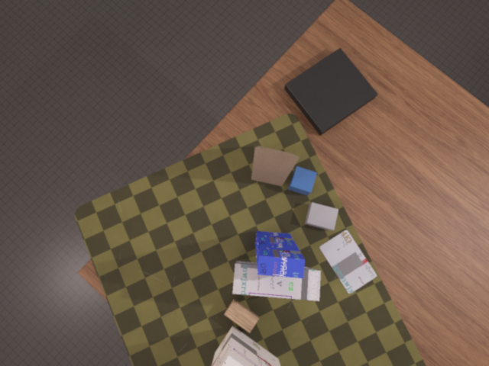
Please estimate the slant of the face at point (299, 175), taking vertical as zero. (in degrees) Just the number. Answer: 90
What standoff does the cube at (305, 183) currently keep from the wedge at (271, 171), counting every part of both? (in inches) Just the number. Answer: 0.4
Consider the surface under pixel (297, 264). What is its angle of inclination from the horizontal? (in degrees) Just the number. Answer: 13
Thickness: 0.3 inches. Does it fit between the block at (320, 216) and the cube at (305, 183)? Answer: yes
